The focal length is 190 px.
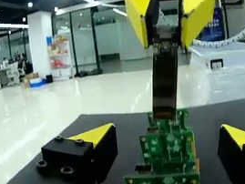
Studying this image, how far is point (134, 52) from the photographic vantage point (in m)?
5.707

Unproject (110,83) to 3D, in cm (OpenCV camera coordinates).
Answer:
(-30.5, -21.5, 494.2)

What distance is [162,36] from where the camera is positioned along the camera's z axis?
98 millimetres

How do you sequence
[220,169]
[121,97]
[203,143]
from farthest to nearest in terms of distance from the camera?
[121,97]
[203,143]
[220,169]

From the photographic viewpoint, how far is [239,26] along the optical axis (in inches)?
177.06

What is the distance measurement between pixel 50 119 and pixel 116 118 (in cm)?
263.3

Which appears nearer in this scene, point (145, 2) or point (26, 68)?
point (145, 2)

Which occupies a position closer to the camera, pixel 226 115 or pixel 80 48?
pixel 226 115

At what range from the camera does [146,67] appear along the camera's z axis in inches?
220.85

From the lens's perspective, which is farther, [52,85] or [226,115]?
[52,85]

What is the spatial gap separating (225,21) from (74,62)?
4824mm

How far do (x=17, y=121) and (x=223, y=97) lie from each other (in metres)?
3.287

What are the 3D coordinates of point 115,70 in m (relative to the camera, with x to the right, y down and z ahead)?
(-0.218, -0.622, 5.661)

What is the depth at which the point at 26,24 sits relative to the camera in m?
5.971

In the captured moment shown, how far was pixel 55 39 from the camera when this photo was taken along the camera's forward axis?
19.138ft

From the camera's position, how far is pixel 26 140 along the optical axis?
7.668 ft

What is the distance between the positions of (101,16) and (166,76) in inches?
239.77

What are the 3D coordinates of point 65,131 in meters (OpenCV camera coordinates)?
(-0.198, 0.139, 0.634)

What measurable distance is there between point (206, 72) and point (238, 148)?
235.5 cm

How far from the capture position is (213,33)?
4.405 m

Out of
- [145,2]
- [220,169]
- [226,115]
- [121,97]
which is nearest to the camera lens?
[145,2]

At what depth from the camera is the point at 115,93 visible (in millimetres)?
3994

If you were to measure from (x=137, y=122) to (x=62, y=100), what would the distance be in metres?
3.676
